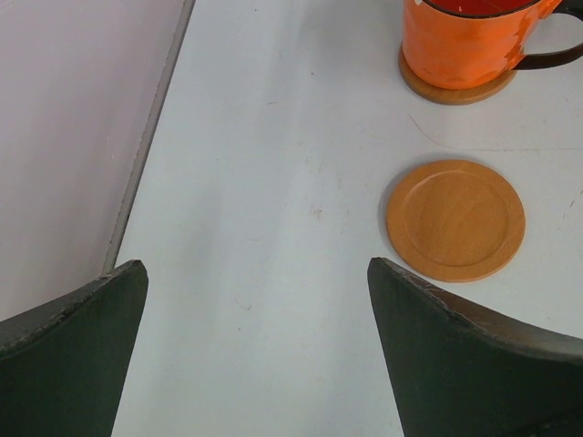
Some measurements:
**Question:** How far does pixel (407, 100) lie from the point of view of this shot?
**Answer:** The camera is 12.7 inches from pixel (407, 100).

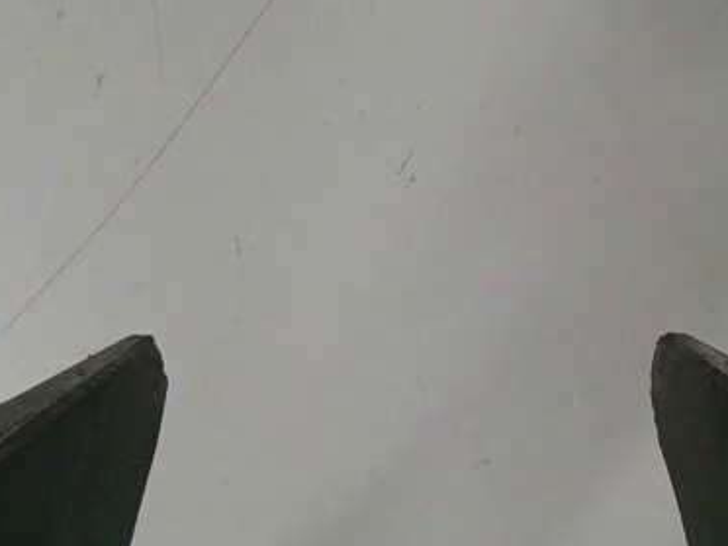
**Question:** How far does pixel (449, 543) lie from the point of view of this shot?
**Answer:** The camera is 11.6 inches from pixel (449, 543).

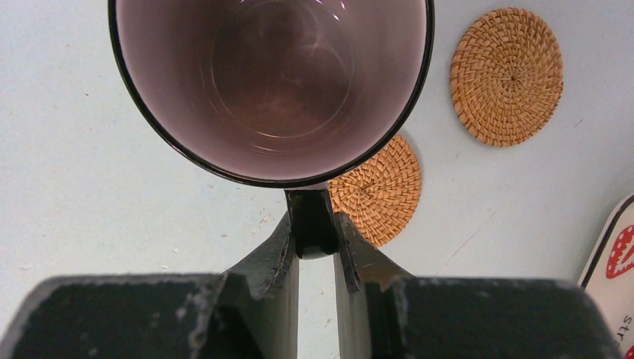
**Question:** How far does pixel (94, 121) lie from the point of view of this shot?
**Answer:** The camera is 7.6 inches from pixel (94, 121).

